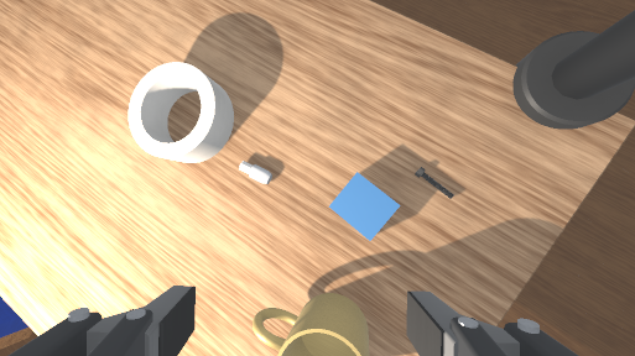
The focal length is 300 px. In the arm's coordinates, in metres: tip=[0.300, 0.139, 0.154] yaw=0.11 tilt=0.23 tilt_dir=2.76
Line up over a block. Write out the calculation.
Block: pixel (364, 207)
Where the gripper would land: (343, 233)
Gap right in the picture ≈ 0.024 m
Gap up in the picture ≈ 0.031 m
Picture right, in the arm's axes = (cos(yaw), sin(yaw)) = (cos(0.11), sin(0.11)) = (0.994, 0.110)
Picture up, in the arm's axes = (-sin(yaw), cos(yaw)) = (-0.110, 0.994)
Move = gap right × picture right + gap up × picture up = 0.024 × (0.994, 0.110) + 0.031 × (-0.110, 0.994) = (0.020, 0.033) m
Target = tip + move = (0.300, 0.139) + (0.020, 0.033) = (0.320, 0.172) m
Length of the move = √(0.020² + 0.033²) = 0.039 m
Lined up before moving (within 0.02 m)? 0.039 ≥ 0.02, so no
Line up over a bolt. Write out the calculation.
Bolt: pixel (433, 182)
Where the gripper would land: (343, 233)
Gap right in the picture ≈ 0.093 m
Gap up in the picture ≈ 0.056 m
Picture right, in the arm's axes = (cos(yaw), sin(yaw)) = (cos(0.11), sin(0.11)) = (0.994, 0.110)
Picture up, in the arm's axes = (-sin(yaw), cos(yaw)) = (-0.110, 0.994)
Move = gap right × picture right + gap up × picture up = 0.093 × (0.994, 0.110) + 0.056 × (-0.110, 0.994) = (0.086, 0.066) m
Target = tip + move = (0.300, 0.139) + (0.086, 0.066) = (0.386, 0.205) m
Length of the move = √(0.086² + 0.066²) = 0.108 m
Lined up before moving (within 0.02 m)? 0.108 ≥ 0.02, so no
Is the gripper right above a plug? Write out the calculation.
Plug: pixel (256, 172)
Where the gripper would land: (343, 233)
Gap right in the picture ≈ -0.096 m
Gap up in the picture ≈ 0.067 m
Picture right, in the arm's axes = (cos(yaw), sin(yaw)) = (cos(0.11), sin(0.11)) = (0.994, 0.110)
Picture up, in the arm's axes = (-sin(yaw), cos(yaw)) = (-0.110, 0.994)
Move = gap right × picture right + gap up × picture up = -0.096 × (0.994, 0.110) + 0.067 × (-0.110, 0.994) = (-0.103, 0.056) m
Target = tip + move = (0.300, 0.139) + (-0.103, 0.056) = (0.197, 0.195) m
Length of the move = √((-0.103)² + 0.056²) = 0.117 m
Lined up (within 0.02 m)? 0.117 ≥ 0.02, so no
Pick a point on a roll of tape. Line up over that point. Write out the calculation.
Roll of tape: pixel (160, 103)
Where the gripper would land: (343, 233)
Gap right in the picture ≈ -0.222 m
Gap up in the picture ≈ 0.152 m
Picture right, in the arm's axes = (cos(yaw), sin(yaw)) = (cos(0.11), sin(0.11)) = (0.994, 0.110)
Picture up, in the arm's axes = (-sin(yaw), cos(yaw)) = (-0.110, 0.994)
Move = gap right × picture right + gap up × picture up = -0.222 × (0.994, 0.110) + 0.152 × (-0.110, 0.994) = (-0.237, 0.127) m
Target = tip + move = (0.300, 0.139) + (-0.237, 0.127) = (0.063, 0.266) m
Length of the move = √((-0.237)² + 0.127²) = 0.269 m
Lined up before moving (within 0.02 m)? 0.269 ≥ 0.02, so no
